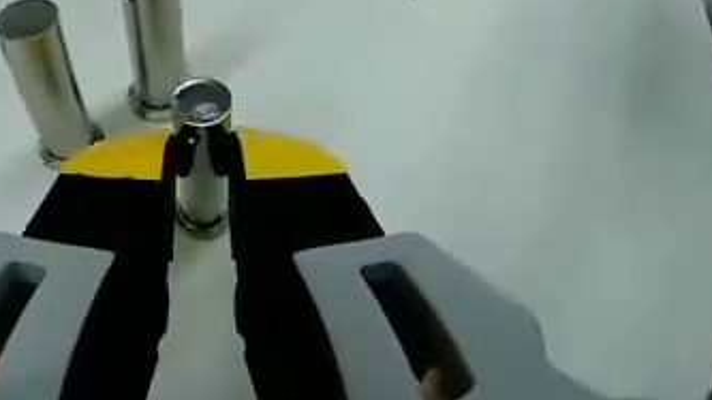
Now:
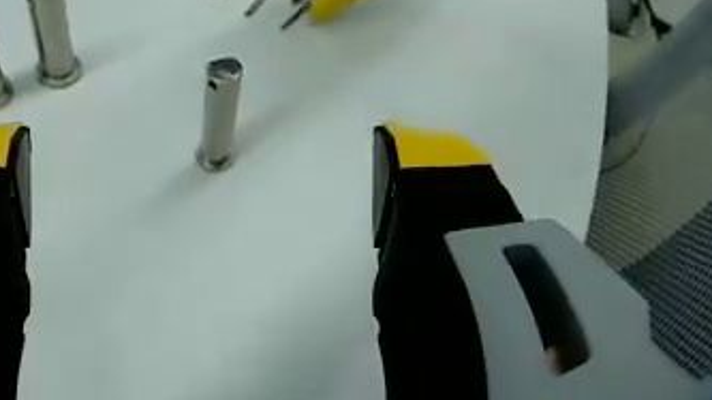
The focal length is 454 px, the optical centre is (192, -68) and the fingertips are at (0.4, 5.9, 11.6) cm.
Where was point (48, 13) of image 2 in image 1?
[154, 17]
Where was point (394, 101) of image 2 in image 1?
[553, 62]
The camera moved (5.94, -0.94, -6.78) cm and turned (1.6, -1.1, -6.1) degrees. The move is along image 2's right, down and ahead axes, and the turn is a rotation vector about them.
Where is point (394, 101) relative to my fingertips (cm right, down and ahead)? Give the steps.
Same point in image 1: (553, 62)
Lens distortion: too large to triangulate
Depth by eye ≈ 23.0 cm
Right of the camera ≈ 11.6 cm
Down from the camera ≈ 9.7 cm
From the fingertips = (right, down, depth) - fingertips = (11.6, 9.7, 23.0) - (0.4, 5.9, 11.6) = (11.2, 3.8, 11.4) cm
Between the fingers? no
